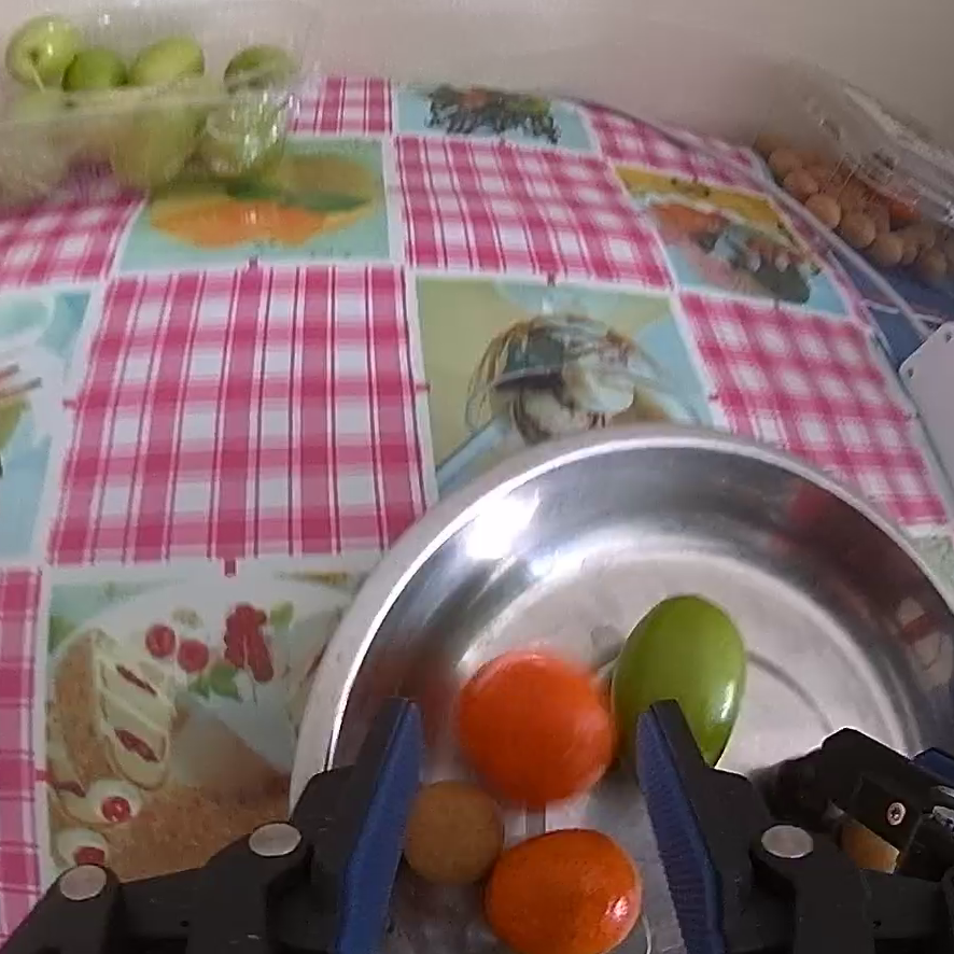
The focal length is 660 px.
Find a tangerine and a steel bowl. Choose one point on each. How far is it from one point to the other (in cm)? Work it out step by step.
Tangerine: pixel (532, 717), depth ~ 15.5 cm
Steel bowl: pixel (562, 547), depth ~ 20.1 cm
Gap across the image ~ 4.1 cm
Depth gap = 20.1 - 15.5 = 4.6 cm
Straight-line distance = sqrt(gap across the image**2 + depth gap**2) = sqrt(4.1**2 + 4.6**2) = 6.2 cm
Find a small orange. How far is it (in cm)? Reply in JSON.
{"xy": [562, 897], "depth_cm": 13.3}
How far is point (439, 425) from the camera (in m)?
0.221
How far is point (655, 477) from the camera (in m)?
0.204
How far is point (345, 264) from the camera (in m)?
0.242
